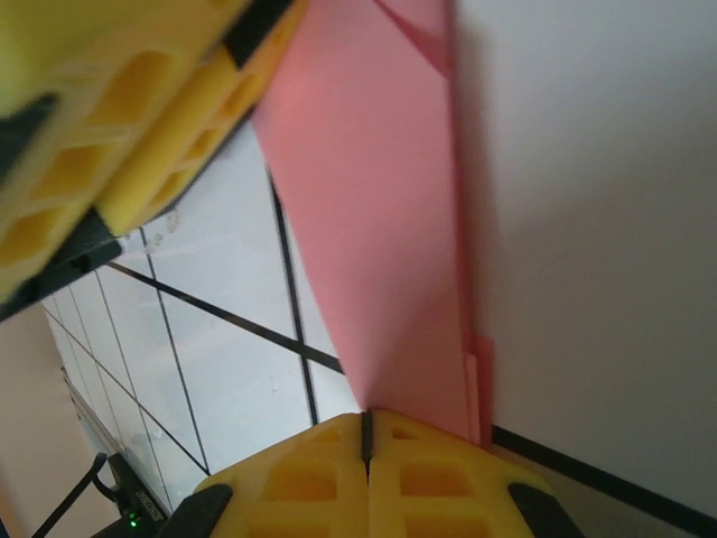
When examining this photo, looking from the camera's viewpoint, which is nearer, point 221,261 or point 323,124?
point 323,124

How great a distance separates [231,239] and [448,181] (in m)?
0.078

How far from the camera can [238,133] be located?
10.6cm

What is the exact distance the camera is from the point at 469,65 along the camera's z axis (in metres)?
0.060

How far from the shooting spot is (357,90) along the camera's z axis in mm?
71

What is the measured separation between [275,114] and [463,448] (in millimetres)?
70

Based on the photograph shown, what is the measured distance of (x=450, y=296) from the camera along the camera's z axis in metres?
0.071

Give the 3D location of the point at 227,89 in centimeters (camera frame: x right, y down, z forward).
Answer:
(-2.2, -3.1, 7.3)

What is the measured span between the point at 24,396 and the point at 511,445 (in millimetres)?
651

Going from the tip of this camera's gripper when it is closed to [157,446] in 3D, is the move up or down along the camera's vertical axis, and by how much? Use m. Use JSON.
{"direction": "down", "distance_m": 0.078}

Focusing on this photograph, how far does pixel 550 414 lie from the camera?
0.224ft

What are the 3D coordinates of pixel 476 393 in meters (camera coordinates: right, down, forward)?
(0.020, 0.020, 0.075)

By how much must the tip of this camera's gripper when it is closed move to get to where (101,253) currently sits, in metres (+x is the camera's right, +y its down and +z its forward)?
(-0.064, -0.039, 0.013)

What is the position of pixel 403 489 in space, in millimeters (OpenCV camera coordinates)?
(7, 34, 69)

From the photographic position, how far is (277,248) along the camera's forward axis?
109mm

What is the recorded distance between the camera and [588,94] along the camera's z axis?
2.02 inches

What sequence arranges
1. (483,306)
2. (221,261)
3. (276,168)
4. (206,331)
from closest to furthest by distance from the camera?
1. (483,306)
2. (276,168)
3. (221,261)
4. (206,331)

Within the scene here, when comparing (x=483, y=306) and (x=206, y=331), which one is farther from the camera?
(x=206, y=331)

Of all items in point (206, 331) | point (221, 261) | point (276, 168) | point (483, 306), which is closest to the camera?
point (483, 306)

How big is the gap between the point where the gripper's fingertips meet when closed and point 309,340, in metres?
0.029

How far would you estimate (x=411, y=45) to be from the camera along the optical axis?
6.2cm

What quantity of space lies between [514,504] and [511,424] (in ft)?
0.061

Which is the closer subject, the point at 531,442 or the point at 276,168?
the point at 531,442

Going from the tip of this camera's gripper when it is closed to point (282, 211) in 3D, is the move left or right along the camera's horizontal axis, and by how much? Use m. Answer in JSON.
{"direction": "left", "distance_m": 0.019}

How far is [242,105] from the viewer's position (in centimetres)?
8.6

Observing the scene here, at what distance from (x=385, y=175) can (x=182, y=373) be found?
0.532ft

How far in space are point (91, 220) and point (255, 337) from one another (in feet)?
0.201
